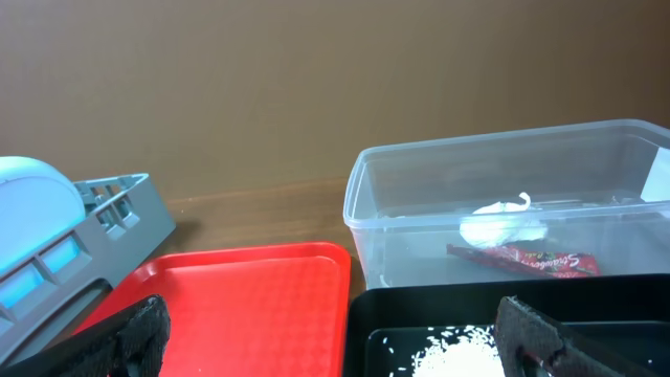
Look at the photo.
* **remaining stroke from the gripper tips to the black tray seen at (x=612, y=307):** 13.5 cm
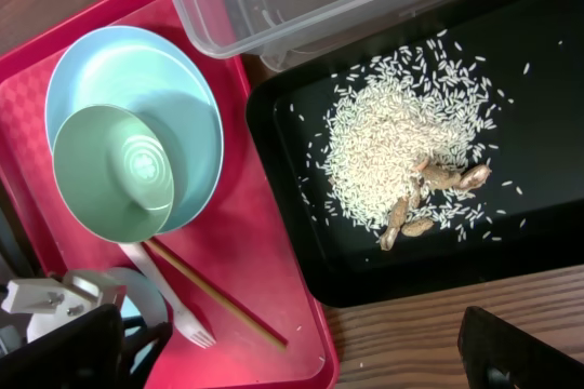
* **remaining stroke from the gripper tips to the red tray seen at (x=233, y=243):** 21.4 cm
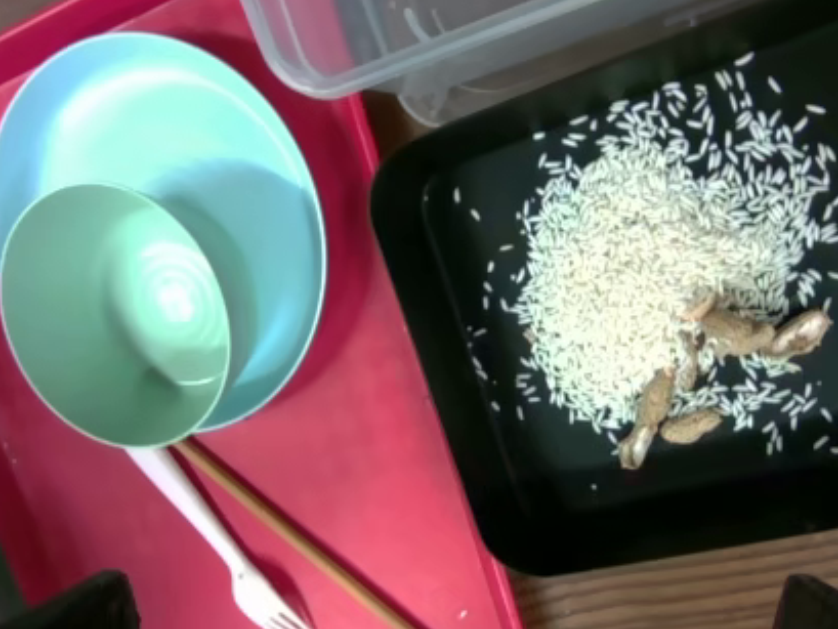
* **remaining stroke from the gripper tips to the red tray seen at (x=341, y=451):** 21.5 cm
